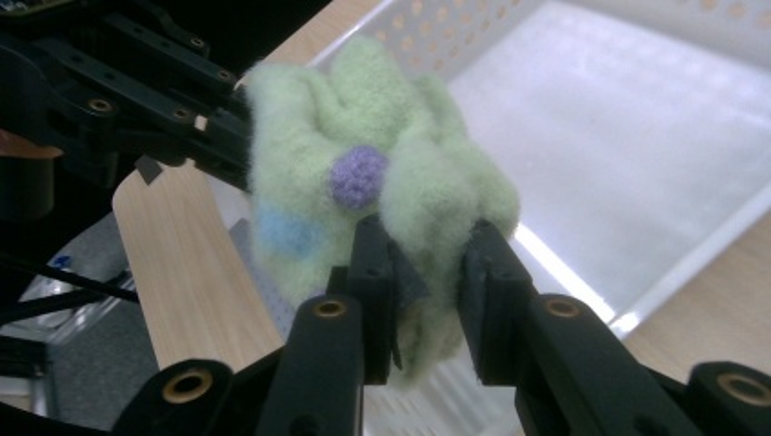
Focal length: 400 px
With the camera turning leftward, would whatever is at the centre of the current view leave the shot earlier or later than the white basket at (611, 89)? later
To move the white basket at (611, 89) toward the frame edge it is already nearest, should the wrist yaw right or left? left
